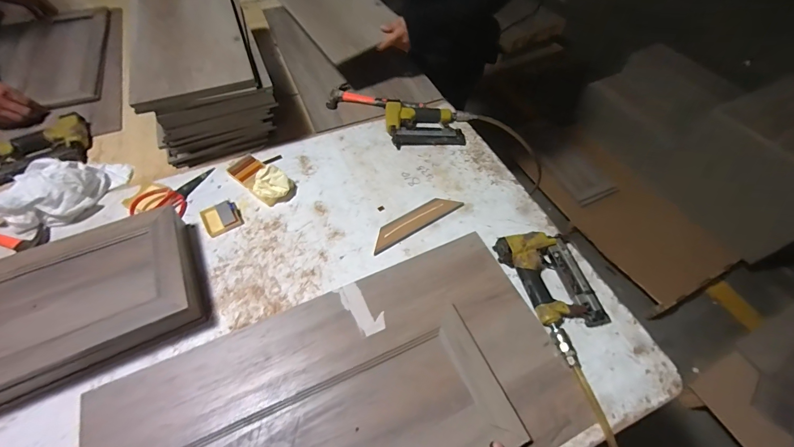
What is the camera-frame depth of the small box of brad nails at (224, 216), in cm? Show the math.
Opposite edges: (204, 226), (240, 210)
True size parallel to the image plane ≈ 8.2 cm
Size in the image = √((240 − 204)² + (226 − 210)²) = 39 px
Focal length ≈ 350 px
Distance = focal length × true size / size in the image = 350 × 8.2 / 39 = 73.6 cm
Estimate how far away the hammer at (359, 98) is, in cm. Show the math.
Opposite edges: (325, 105), (424, 104)
True size parallel to the image plane ≈ 27.3 cm
Size in the image = √((424 − 325)² + (105 − 104)²) = 99 px
Distance = focal length × true size / size in the image = 350 × 27.3 / 99 = 96.5 cm
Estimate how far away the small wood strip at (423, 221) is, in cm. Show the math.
Opposite edges: (373, 254), (463, 203)
True size parallel to the image plane ≈ 21.9 cm
Size in the image = √((463 − 373)² + (254 − 203)²) = 103 px
Distance = focal length × true size / size in the image = 350 × 21.9 / 103 = 74.4 cm
